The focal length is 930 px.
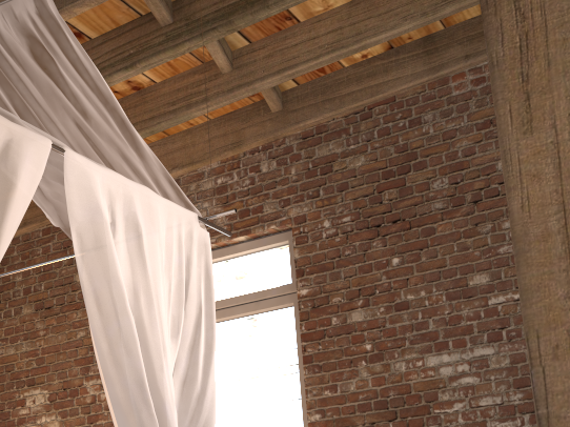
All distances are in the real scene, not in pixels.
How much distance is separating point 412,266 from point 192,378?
2090 millimetres

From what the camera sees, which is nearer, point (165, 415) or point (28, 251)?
point (165, 415)

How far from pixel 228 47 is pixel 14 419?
2971 mm

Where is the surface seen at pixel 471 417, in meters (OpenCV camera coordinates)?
(0.99, 1.07, 4.82)

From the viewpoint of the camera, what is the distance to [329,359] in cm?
531

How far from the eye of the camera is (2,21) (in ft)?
11.1

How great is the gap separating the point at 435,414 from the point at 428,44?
6.97ft

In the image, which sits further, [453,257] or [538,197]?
[453,257]

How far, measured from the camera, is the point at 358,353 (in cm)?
524

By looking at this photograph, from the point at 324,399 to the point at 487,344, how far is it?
3.26 feet

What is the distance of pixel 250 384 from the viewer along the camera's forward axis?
5623 mm

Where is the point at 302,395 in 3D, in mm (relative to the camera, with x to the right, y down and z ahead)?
(105, 1076, 5409)

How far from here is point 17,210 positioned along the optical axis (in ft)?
9.32

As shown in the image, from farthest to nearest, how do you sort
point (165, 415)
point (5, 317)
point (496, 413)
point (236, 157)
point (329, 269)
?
point (5, 317) → point (236, 157) → point (329, 269) → point (496, 413) → point (165, 415)

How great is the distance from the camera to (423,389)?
499 cm

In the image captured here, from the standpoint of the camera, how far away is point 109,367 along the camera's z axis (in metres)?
3.13

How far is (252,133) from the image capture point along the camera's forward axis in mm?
5945

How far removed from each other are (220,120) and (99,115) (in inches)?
101

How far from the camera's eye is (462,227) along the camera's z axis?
5.16 metres

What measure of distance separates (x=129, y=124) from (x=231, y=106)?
2482 millimetres

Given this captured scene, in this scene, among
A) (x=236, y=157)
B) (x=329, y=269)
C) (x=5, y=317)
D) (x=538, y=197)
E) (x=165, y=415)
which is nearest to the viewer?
(x=538, y=197)

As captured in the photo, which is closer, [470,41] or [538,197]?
[538,197]

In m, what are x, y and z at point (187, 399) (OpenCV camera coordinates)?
(-0.36, 0.69, 3.43)
